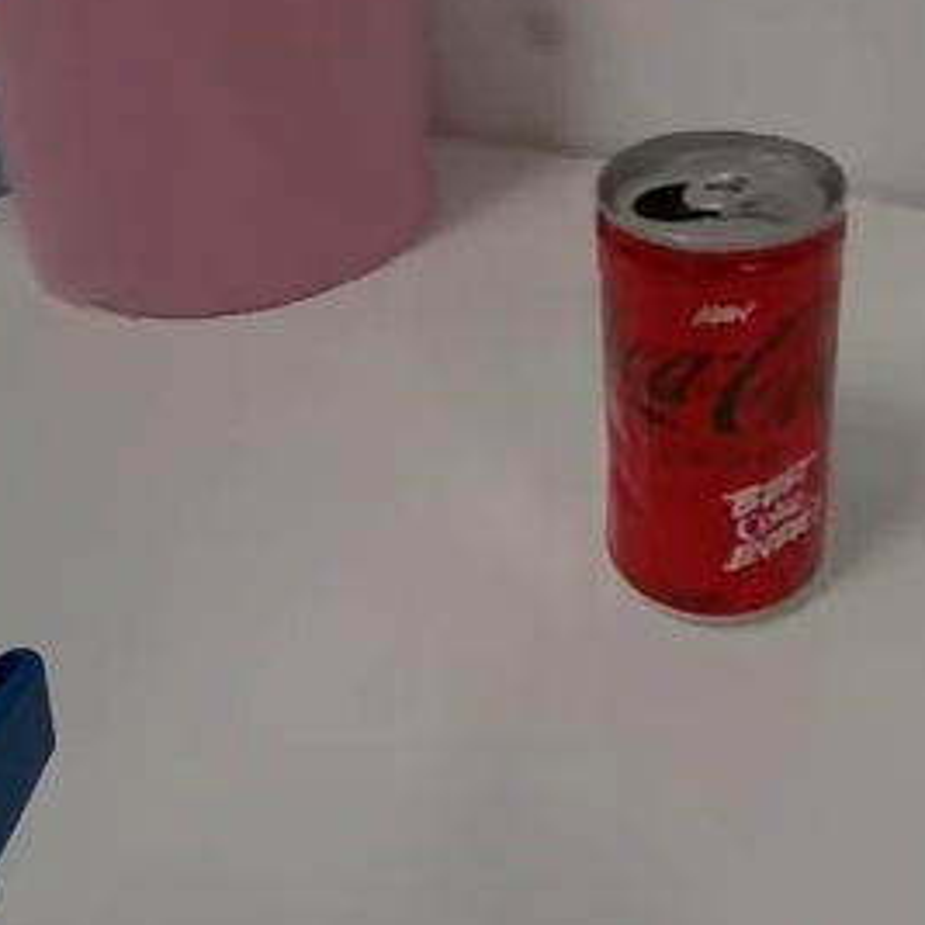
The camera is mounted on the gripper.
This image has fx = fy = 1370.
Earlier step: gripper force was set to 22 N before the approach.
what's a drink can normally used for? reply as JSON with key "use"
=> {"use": "holding a beverage for drinking"}
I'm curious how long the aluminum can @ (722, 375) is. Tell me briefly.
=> 11.1 centimetres end to end.
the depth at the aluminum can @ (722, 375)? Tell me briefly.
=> The aluminum can @ (722, 375) sits about 27.8 centimetres away.
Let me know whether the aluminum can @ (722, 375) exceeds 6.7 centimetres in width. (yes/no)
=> no
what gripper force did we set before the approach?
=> The gripper force was set to 22 N.
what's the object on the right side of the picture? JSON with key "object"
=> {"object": "red Coca-Cola can"}
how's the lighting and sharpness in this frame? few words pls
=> dim lighting, slightly blurry
